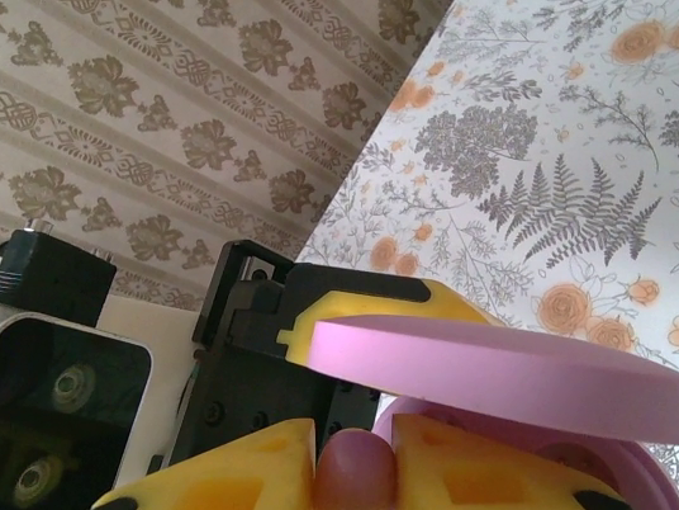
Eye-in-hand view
Question: If my eyes are on the lid and I'm where the camera is, should I glance right or left to spot the pink earbud at (x=354, y=480)?
A: left
B: right
Answer: A

Question: Suppose the robot picks up the lid, then the pink earbud at (x=354, y=480). Which way does its hand move between the picks, left or right?
A: right
B: left
Answer: B

